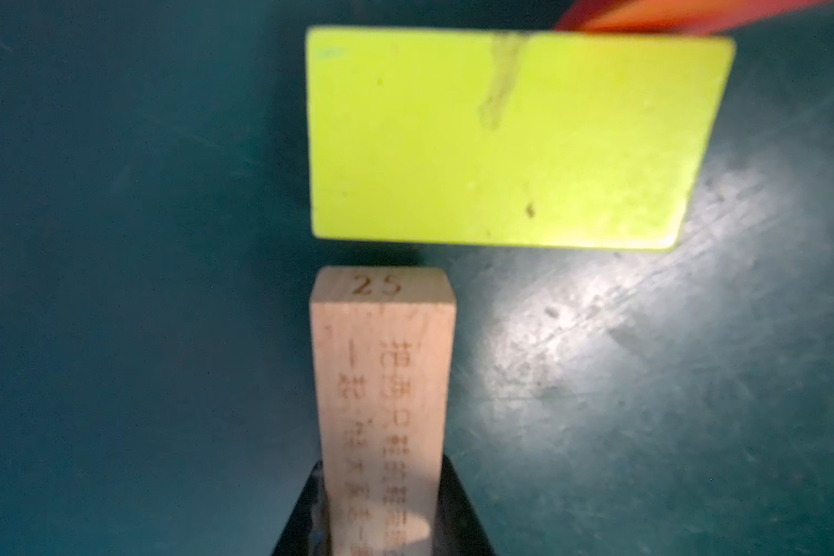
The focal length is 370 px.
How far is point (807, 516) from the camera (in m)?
0.092
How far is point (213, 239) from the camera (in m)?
0.077
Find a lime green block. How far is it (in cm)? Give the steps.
Position in the image: (481, 138)
Edges: (309, 131), (706, 144)
Size in pixels = √((706 − 309)² + (144 − 131)²) = 397 px
Physical size ≈ 5.9 cm
Distance from the camera = focal length × physical size ÷ size in pixels = 370 × 5.9 ÷ 397 = 5.5 cm
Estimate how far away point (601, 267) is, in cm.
7.4
